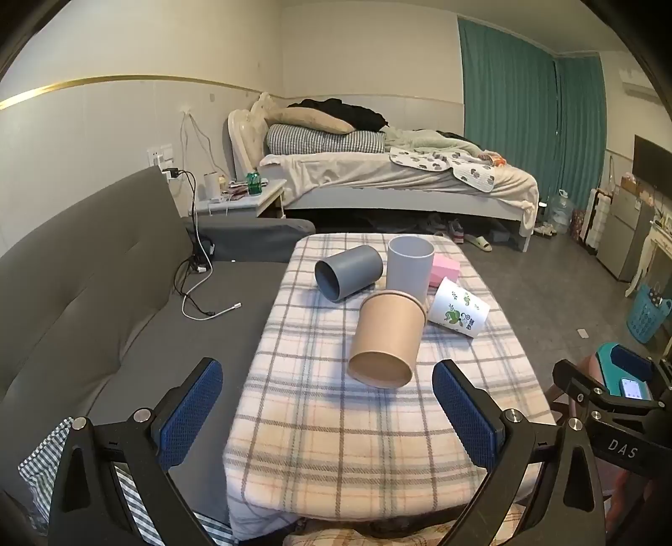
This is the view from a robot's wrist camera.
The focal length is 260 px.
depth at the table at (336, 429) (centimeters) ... 25
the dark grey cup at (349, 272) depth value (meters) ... 0.40
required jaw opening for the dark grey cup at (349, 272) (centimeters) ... 7
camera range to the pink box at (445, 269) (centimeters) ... 41
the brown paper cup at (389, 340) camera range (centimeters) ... 25
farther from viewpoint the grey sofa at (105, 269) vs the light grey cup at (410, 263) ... grey sofa
